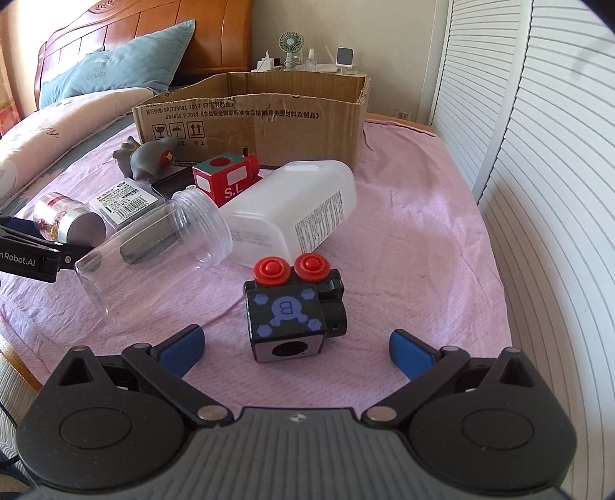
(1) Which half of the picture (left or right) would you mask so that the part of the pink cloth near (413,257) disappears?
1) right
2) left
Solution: 1) right
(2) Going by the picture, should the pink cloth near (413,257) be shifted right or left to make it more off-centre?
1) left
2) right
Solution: 2) right
